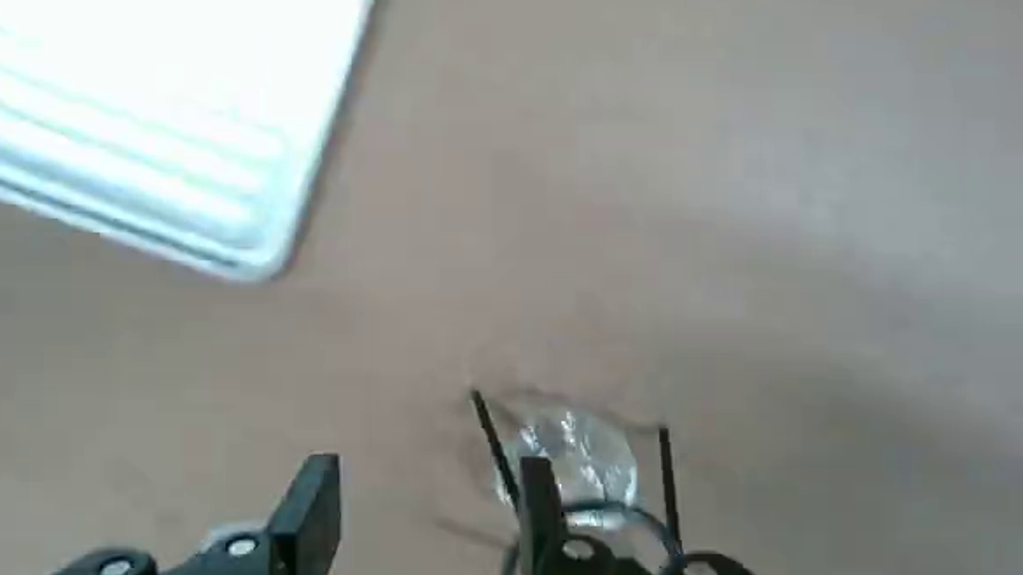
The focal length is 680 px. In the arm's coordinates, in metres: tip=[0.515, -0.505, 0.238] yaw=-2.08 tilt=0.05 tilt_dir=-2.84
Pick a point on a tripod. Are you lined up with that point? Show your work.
Tripod: at (609, 505)
Spot straight below the gripper: (445, 291)
Error right in the image ≈ 0.097 m
Error up in the image ≈ -0.133 m
Image right, in the arm's axes = (cos(yaw), sin(yaw)) = (cos(-2.08), sin(-2.08)) = (-0.487, -0.873)
Image up, in the arm's axes = (-sin(yaw), cos(yaw)) = (0.873, -0.487)
Move = error right * image right + error up * image up = 0.097 * (-0.487, -0.873) + (-0.133) * (0.873, -0.487) = (-0.163, -0.020) m
Goal = tip + move = (0.515, -0.505) + (-0.163, -0.020) = (0.352, -0.525) m
Length of the move = sqrt((-0.163)^2 + (-0.020)^2) = 0.164 m
Lined up (within 0.02 m)? 0.164 >= 0.02, so no
